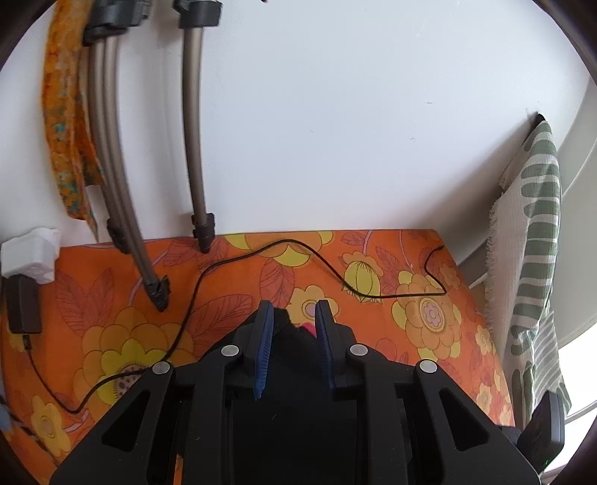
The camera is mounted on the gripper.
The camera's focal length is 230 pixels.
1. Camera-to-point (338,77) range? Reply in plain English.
The camera sees point (338,77) at a depth of 17.2 cm.
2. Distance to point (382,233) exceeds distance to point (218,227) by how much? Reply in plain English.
The difference in camera distance, point (382,233) minus point (218,227), is 10.5 cm.
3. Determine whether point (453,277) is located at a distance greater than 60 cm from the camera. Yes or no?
no
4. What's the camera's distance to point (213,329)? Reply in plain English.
In this image, the depth of point (213,329) is roughly 20.7 cm.
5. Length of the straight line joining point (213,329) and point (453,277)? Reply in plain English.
distance from point (213,329) to point (453,277) is roughly 42.9 cm
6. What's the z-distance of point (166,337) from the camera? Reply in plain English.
The camera sees point (166,337) at a depth of 18.5 cm.
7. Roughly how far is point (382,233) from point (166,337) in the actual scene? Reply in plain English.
distance from point (382,233) to point (166,337) is roughly 35.4 cm
